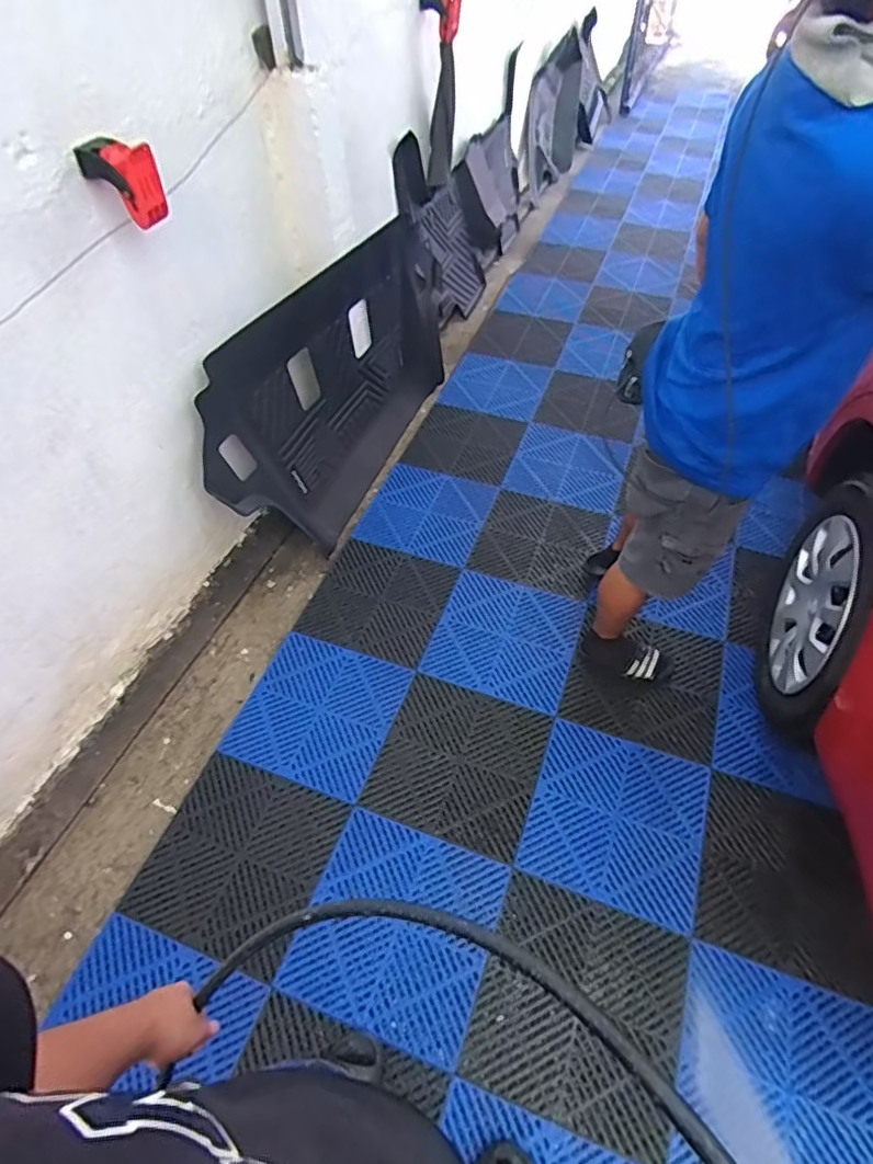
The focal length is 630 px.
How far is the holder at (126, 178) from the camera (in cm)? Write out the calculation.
Opposite edges: (105, 137), (145, 230)
Real size ≈ 19.9 cm
Size in pixels = sqrt((145 - 105)^2 + (230 - 137)^2) = 101 px
Depth = focal length * real size / size in pixels = 630 * 19.9 / 101 = 124.1 cm
